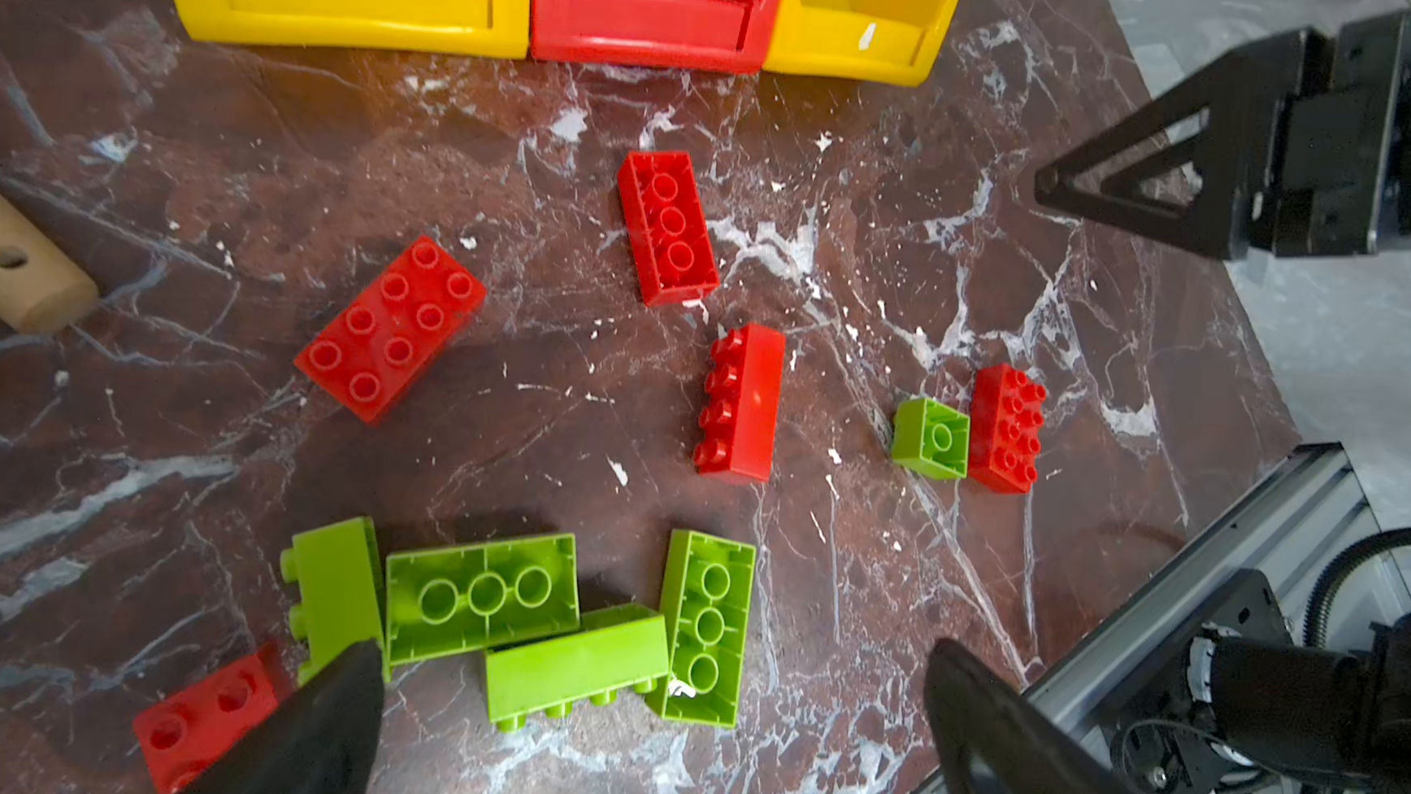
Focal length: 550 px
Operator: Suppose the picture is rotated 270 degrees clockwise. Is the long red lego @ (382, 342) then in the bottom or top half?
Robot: bottom
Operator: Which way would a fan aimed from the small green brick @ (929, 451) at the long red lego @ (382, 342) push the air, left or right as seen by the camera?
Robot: left
